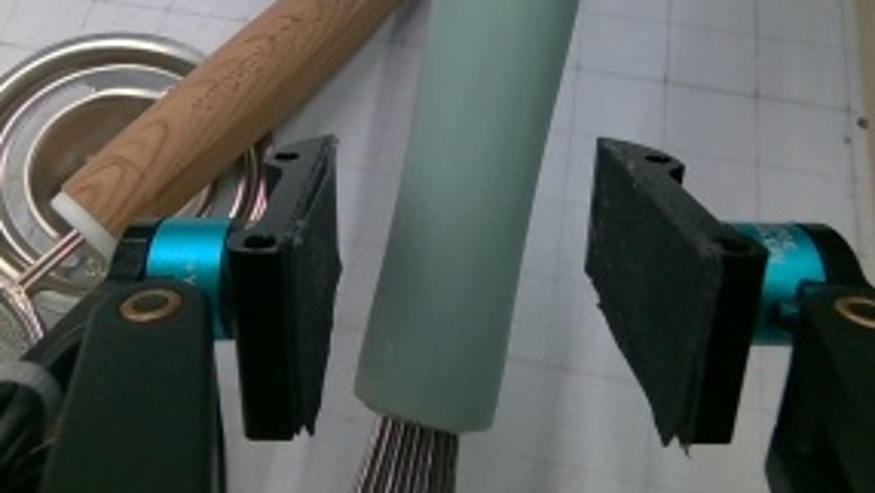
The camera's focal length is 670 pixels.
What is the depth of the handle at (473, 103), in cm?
9.4
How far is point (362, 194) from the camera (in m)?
0.168
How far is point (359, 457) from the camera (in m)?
0.143
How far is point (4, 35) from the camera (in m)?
0.193
